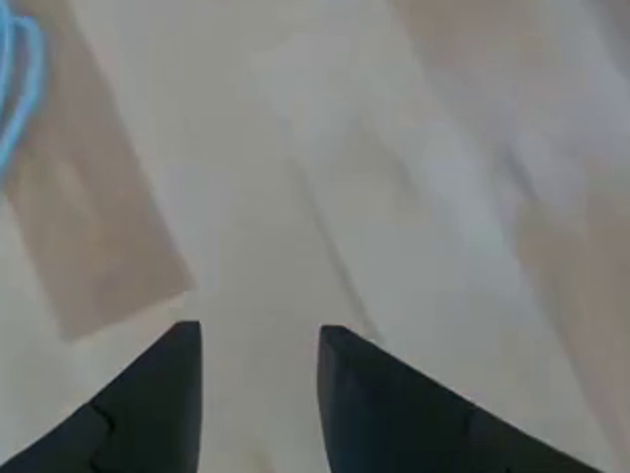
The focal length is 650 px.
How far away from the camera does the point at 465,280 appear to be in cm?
18.3

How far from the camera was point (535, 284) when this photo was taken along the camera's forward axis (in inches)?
7.16

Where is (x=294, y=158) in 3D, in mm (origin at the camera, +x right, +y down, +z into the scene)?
(-7, -22, 187)

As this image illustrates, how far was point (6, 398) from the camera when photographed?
0.634 feet

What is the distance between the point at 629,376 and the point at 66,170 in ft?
0.54

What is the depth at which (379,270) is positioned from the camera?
0.18m

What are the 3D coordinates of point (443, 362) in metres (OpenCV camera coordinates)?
(0.034, 0.034, 0.183)

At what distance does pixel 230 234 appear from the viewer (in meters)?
0.19

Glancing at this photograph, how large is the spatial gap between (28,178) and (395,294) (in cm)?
11.7

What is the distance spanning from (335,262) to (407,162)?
1.32 inches

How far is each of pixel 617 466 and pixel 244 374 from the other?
0.10 meters

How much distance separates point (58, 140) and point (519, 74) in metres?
0.13

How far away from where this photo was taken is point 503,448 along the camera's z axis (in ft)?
0.23

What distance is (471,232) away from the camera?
0.18 meters

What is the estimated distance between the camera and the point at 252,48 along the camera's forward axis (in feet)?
0.62

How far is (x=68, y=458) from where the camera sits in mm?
58

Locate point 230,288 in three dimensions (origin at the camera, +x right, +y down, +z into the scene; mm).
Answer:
(-25, 15, 188)

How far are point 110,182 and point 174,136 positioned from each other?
2.4 centimetres
